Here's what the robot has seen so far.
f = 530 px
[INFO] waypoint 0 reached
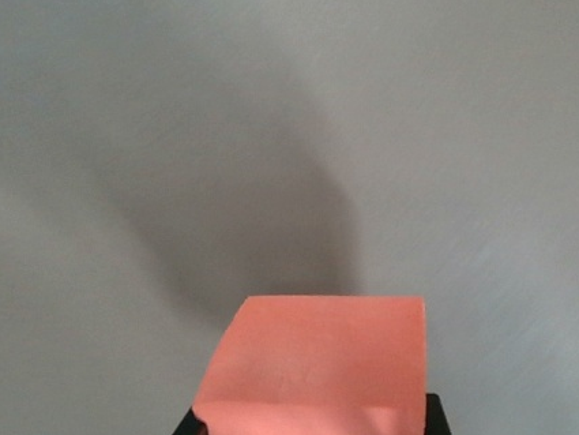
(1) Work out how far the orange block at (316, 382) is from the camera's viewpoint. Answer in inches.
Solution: approximately 5.3 inches
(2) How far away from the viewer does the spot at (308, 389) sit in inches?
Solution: approximately 5.3 inches
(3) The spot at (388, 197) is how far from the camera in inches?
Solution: approximately 8.9 inches
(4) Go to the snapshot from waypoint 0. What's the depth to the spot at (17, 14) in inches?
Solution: approximately 8.6 inches
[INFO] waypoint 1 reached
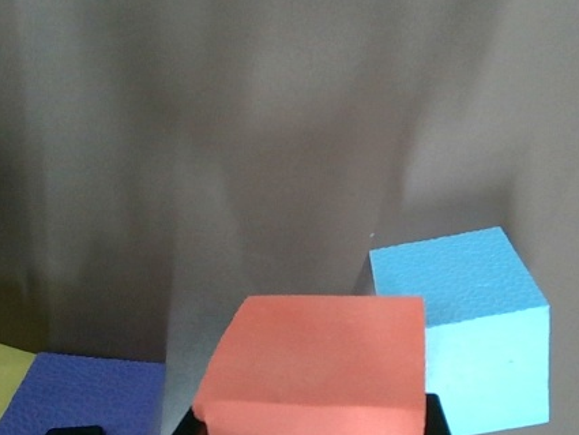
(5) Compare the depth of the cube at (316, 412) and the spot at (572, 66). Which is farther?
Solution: the spot at (572, 66)
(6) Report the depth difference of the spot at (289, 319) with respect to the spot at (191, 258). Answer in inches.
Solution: approximately -3.1 inches
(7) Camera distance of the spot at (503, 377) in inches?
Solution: approximately 7.5 inches
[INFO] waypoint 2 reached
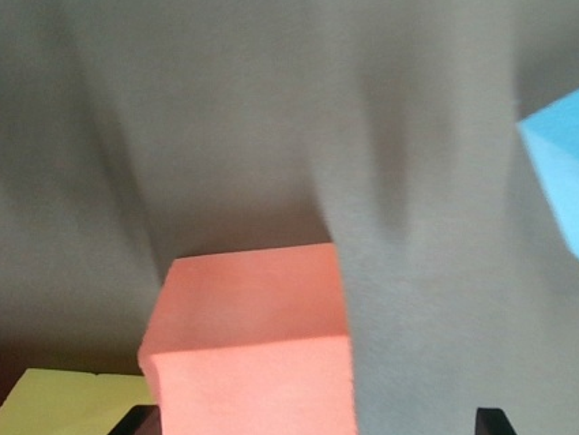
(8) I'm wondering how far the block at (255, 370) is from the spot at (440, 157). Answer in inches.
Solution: approximately 3.9 inches
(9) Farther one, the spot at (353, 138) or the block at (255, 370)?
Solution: the spot at (353, 138)
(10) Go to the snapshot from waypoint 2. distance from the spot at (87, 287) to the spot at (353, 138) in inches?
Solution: approximately 4.6 inches
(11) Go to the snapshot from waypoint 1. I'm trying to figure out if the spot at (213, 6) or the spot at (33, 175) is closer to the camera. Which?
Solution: the spot at (213, 6)
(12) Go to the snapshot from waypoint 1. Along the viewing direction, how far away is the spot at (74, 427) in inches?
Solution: approximately 9.0 inches
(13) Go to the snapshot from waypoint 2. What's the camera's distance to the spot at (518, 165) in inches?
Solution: approximately 7.5 inches
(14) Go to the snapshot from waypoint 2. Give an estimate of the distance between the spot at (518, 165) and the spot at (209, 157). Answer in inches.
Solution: approximately 4.5 inches
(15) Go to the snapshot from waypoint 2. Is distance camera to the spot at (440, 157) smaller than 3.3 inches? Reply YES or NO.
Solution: NO
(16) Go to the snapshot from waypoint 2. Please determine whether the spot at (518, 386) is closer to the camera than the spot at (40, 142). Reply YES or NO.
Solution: NO
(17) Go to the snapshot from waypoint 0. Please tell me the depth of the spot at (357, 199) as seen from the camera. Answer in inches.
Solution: approximately 8.9 inches
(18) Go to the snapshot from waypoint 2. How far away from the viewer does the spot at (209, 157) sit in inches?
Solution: approximately 7.5 inches
